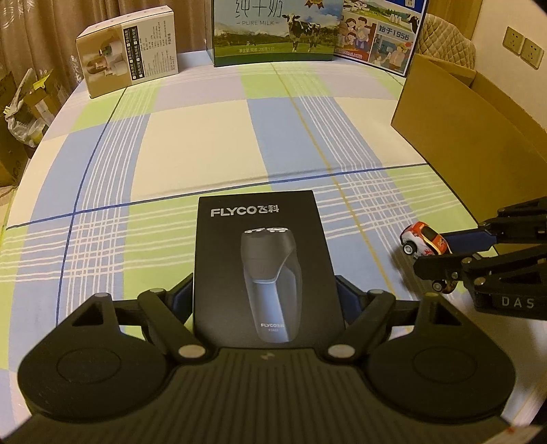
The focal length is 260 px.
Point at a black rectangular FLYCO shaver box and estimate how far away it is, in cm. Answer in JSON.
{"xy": [265, 284], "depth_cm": 12.9}
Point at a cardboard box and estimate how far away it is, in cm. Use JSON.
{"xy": [128, 50], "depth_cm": 32.5}
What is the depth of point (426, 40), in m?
0.509
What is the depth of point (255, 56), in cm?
44.1
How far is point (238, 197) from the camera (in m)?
0.164
